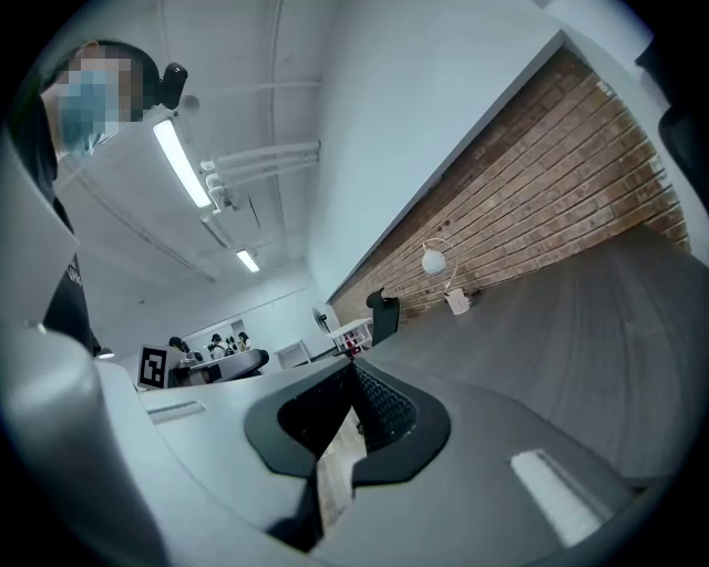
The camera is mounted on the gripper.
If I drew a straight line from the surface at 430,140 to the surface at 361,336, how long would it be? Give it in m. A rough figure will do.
2.08
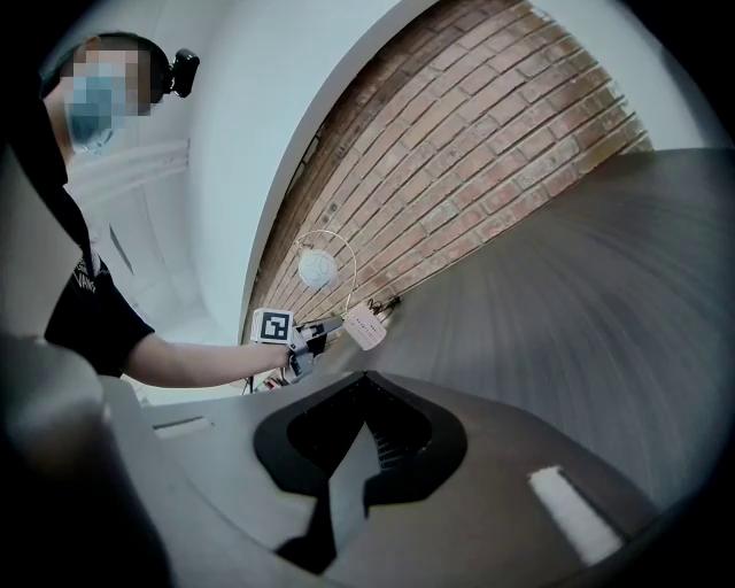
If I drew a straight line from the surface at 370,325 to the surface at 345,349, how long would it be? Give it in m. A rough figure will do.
0.20
